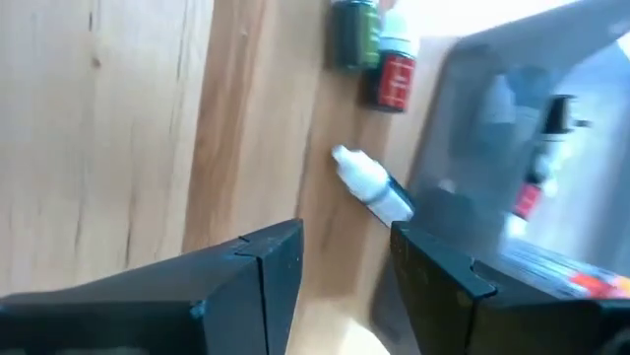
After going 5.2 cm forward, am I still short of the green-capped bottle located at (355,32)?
No.

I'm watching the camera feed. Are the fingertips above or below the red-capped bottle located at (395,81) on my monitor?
Below.

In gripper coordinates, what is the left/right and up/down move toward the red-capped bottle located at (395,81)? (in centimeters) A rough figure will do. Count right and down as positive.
(2, -5)

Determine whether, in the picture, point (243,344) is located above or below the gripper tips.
Below.

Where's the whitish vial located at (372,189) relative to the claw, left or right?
right

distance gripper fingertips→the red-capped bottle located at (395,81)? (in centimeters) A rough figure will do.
6

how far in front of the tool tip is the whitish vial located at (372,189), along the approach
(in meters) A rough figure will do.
0.03

